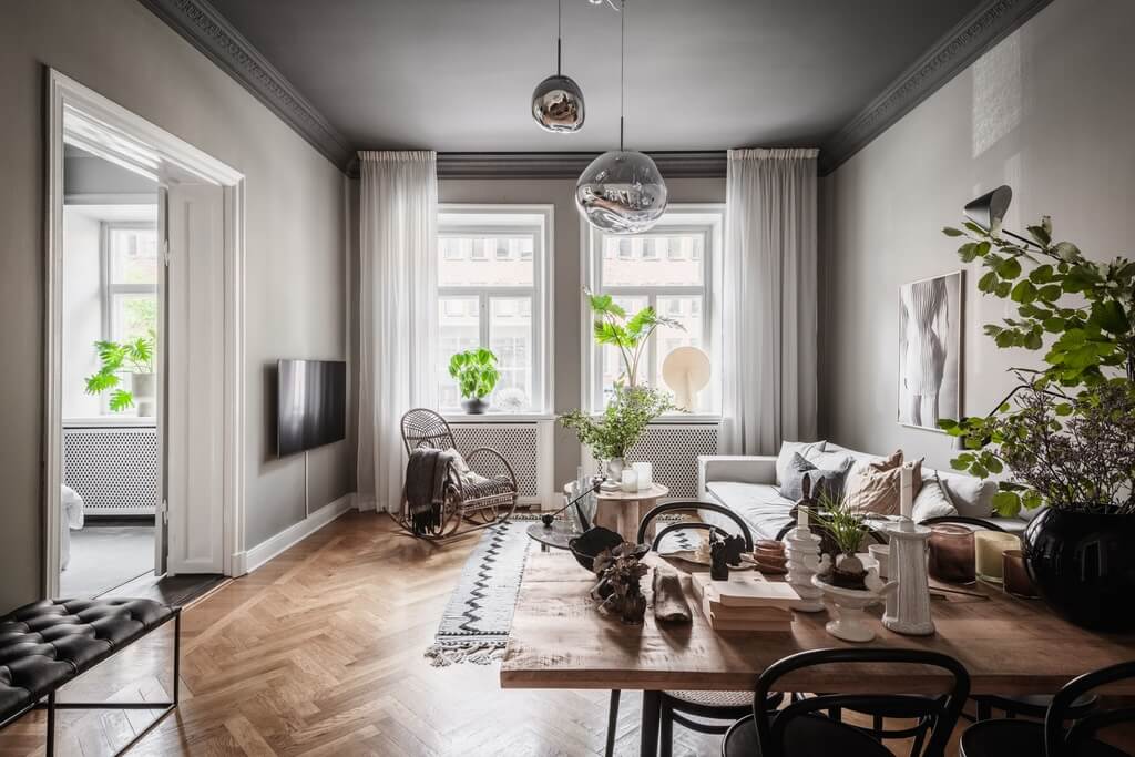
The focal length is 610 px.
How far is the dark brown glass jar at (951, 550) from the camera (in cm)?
173.8
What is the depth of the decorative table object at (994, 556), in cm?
175.8
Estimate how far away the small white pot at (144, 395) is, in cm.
523.8
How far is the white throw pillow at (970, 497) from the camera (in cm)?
296.3
